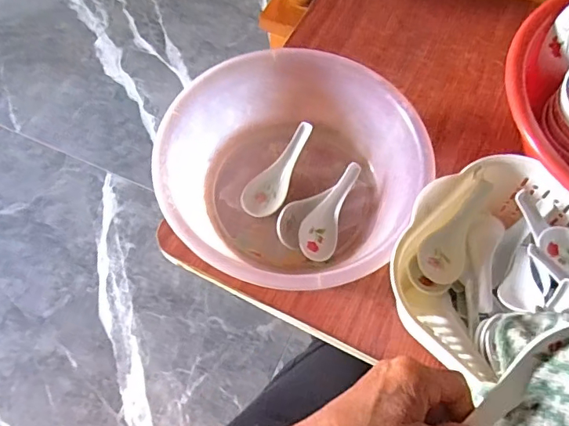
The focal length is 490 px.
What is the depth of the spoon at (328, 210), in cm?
54.2
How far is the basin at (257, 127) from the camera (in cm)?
54.0
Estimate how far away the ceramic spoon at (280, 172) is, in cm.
56.0
